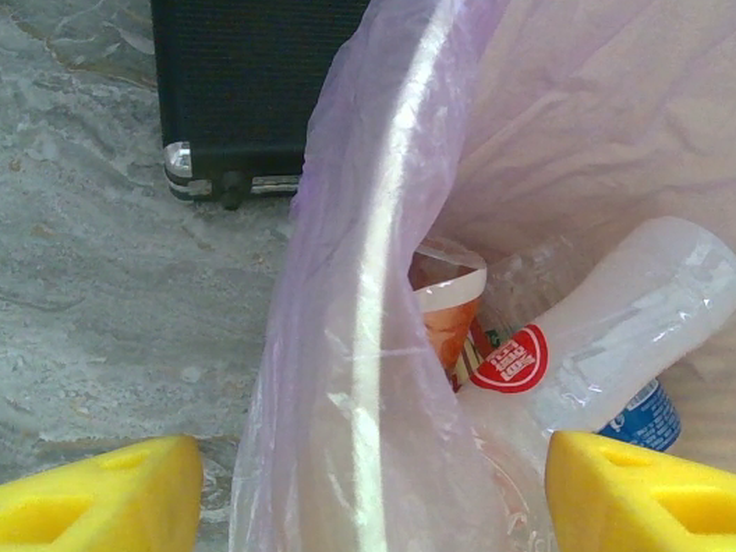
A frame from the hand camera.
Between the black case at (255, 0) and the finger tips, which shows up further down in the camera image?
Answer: The finger tips
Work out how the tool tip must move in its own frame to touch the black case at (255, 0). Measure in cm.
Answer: 7.4 centimeters left / 7.1 centimeters up / 31.5 centimeters forward
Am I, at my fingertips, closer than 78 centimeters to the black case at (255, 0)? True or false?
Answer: True
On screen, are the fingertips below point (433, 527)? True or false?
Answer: False
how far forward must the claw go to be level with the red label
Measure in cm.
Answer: 11.6 centimeters
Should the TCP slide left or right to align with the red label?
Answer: Right
